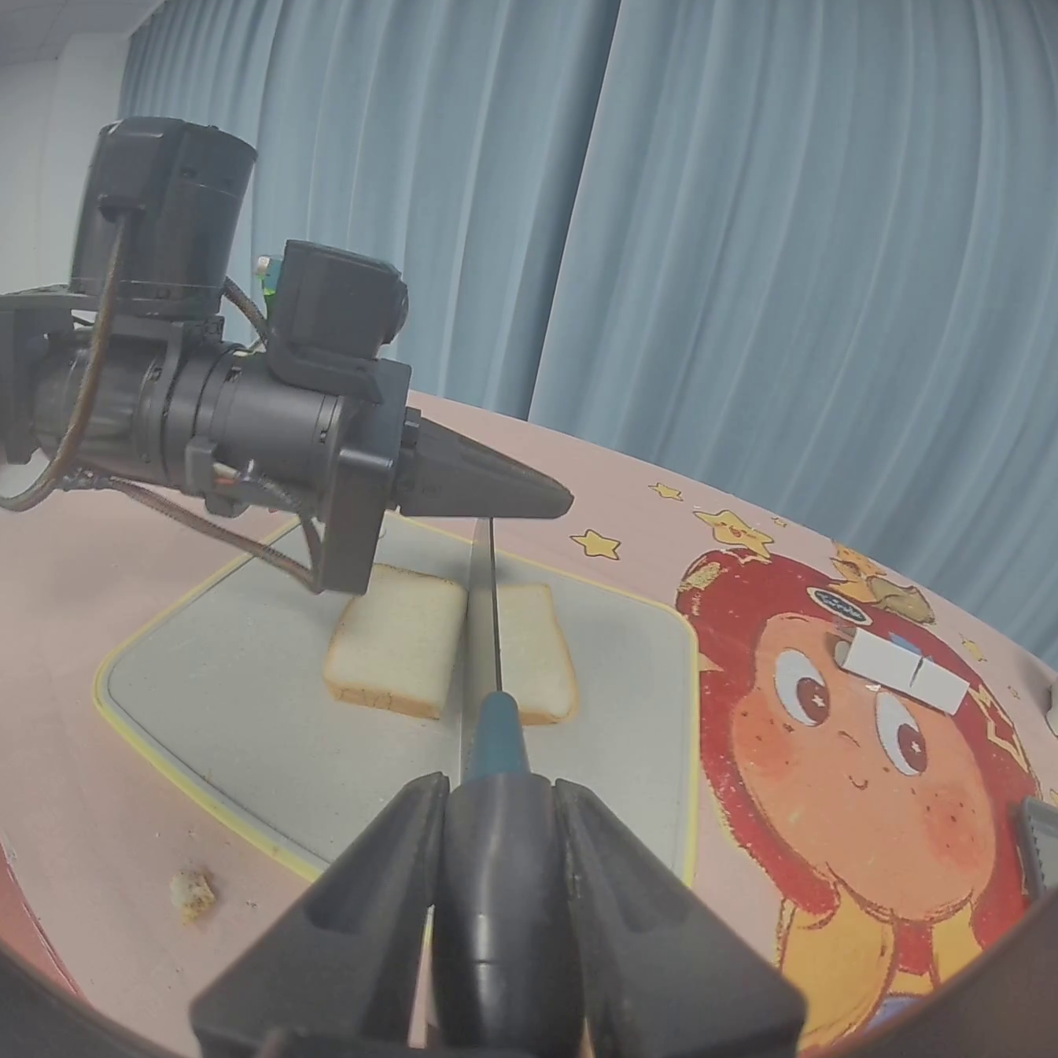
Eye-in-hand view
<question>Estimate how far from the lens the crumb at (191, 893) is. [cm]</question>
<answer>The depth is 8.8 centimetres.</answer>
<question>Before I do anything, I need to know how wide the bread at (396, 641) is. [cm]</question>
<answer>5.4 centimetres, roughly.</answer>
